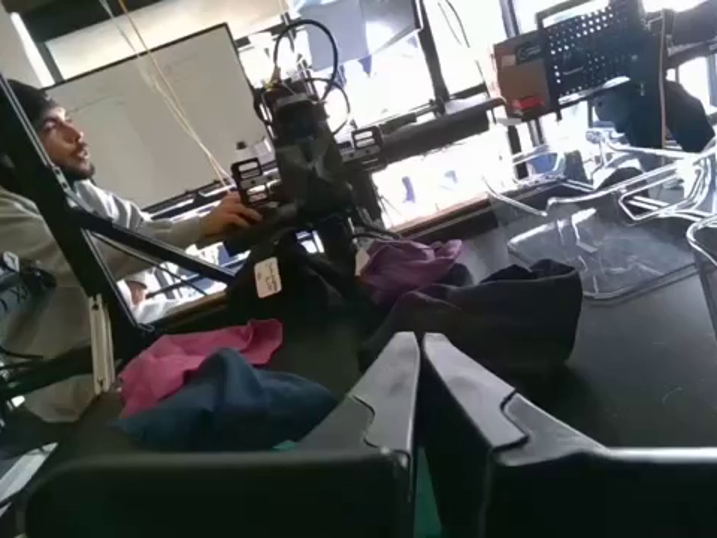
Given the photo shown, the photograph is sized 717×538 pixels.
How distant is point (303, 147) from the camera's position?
54.6cm

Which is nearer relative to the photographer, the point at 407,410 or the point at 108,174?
the point at 407,410

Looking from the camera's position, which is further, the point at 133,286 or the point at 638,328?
the point at 133,286

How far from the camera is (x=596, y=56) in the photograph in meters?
1.786

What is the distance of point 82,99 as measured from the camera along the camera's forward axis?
6.614 feet

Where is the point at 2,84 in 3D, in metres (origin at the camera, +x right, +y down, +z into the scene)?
(-0.438, -0.227, 0.608)

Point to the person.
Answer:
[17, 202]

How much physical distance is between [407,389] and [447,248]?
0.576 m

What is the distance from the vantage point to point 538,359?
0.367 metres

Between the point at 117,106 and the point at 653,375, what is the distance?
220.9cm

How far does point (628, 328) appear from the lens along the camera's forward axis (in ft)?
1.294

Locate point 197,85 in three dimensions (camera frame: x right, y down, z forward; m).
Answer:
(-0.666, -0.761, 2.038)

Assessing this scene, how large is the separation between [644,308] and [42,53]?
313.3 cm

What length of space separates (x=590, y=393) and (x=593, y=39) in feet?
6.070

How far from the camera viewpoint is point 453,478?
0.076 metres

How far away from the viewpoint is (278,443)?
14.45 inches

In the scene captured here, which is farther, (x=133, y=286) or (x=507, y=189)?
(x=133, y=286)

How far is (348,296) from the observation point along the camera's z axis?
0.643 m
